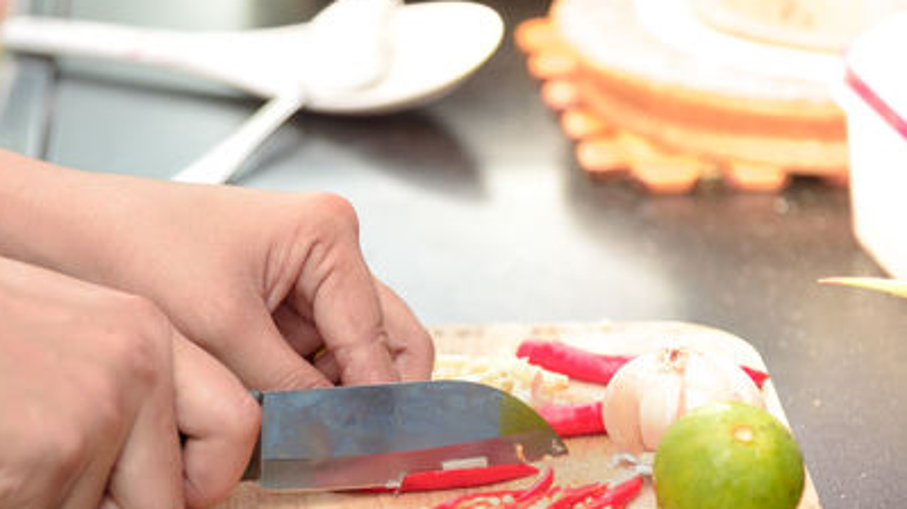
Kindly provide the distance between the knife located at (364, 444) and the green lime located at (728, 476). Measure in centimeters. 12.3 cm.
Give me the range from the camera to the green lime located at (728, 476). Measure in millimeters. 661 mm.
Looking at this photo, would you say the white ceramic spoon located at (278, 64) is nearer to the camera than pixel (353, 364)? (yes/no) No.
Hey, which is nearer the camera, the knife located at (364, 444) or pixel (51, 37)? The knife located at (364, 444).
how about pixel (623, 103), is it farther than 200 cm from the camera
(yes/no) No.
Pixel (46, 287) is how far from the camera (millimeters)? 646 mm.
